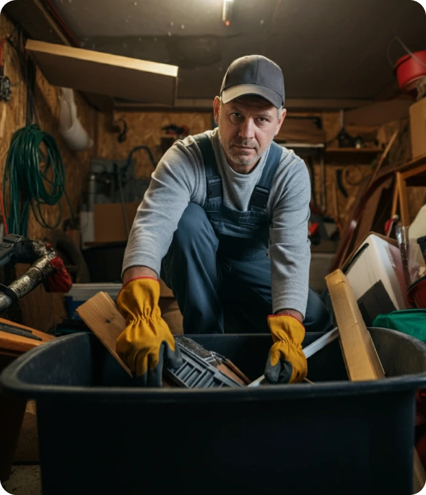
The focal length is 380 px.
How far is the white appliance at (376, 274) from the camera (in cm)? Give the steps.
Endpoints: (369, 234), (401, 310)
True span ≈ 29.2 cm
Span in pixels = √((401 - 369)² + (310 - 234)²) = 82 px
Distance from the camera = focal length × true span / span in pixels = 380 × 29.2 / 82 = 135.3 cm
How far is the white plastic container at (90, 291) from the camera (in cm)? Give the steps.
Endpoints: (65, 296), (117, 294)
True span ≈ 27.5 cm
Span in pixels = √((117 - 65)² + (296 - 294)²) = 52 px
Distance from the camera = focal length × true span / span in pixels = 380 × 27.5 / 52 = 201.0 cm
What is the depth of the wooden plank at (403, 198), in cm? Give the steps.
Endpoints: (400, 172), (405, 225)
True span ≈ 31.4 cm
Span in pixels = √((405 - 400)² + (225 - 172)²) = 53 px
Distance from the camera = focal length × true span / span in pixels = 380 × 31.4 / 53 = 225.1 cm
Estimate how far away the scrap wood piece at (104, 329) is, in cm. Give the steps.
Endpoints: (76, 309), (131, 376)
True span ≈ 18.3 cm
Span in pixels = √((131 - 76)² + (376 - 309)²) = 87 px
Distance from the camera = focal length × true span / span in pixels = 380 × 18.3 / 87 = 79.9 cm
